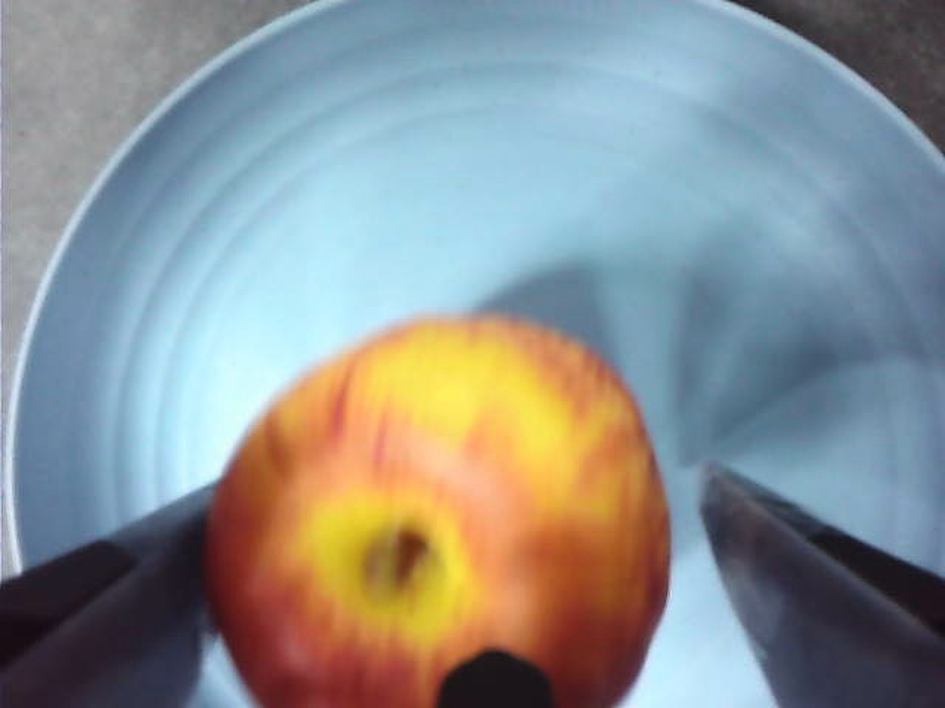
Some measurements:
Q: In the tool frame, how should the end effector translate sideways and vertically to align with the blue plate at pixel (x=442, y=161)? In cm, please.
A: 0.9 centimeters to the left, then 5.9 centimeters up
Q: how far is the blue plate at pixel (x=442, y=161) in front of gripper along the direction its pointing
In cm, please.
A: 3.3 centimeters
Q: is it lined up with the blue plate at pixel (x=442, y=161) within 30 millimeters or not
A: no
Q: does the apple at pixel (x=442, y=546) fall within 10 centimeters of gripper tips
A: yes
